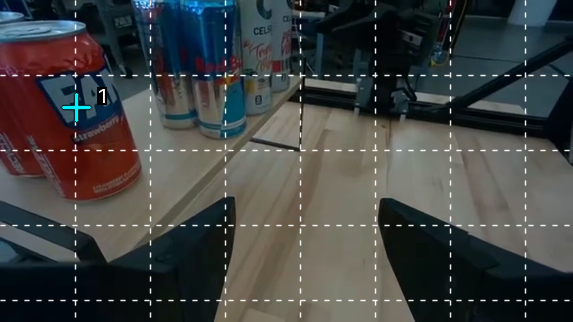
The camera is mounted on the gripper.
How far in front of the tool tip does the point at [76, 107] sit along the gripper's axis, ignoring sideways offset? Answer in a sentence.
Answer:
The along-axis distance from the fingertips to the point at [76, 107] works out to 9 centimeters.
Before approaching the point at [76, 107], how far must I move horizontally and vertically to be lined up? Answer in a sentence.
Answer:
Along its own axes, the gripper should go toward the point at [76, 107] by 14 centimeters to the left and 3 centimeters up.
